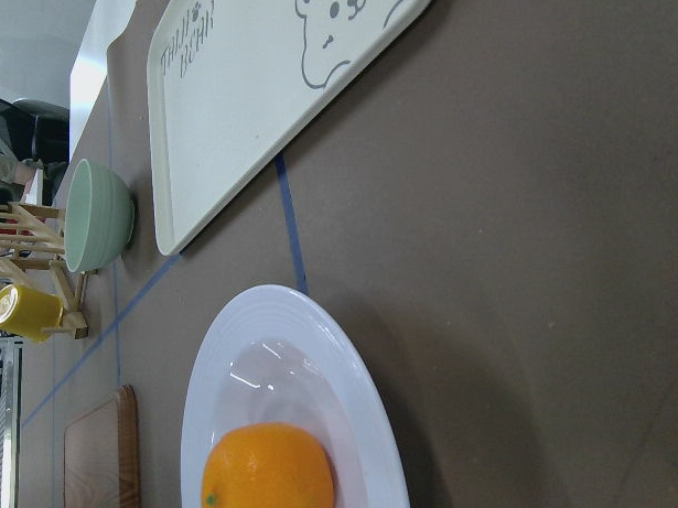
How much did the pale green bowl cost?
The photo can't tell me that.
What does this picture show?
It shows a brownish-grey tabletop marked with blue lines, holding an orange fruit in a white dish, a white tray, a pale green bowl, a wooden rack and a wooden board.
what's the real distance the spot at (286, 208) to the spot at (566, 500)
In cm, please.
Looks like 22.4 centimetres.
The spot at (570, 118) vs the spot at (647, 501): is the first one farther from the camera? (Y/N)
Y
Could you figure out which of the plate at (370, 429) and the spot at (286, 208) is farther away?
That would be the spot at (286, 208).
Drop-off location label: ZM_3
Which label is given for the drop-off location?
ZM_3
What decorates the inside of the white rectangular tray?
It has a simple line drawing of a cartoon animal and some dark lettering.
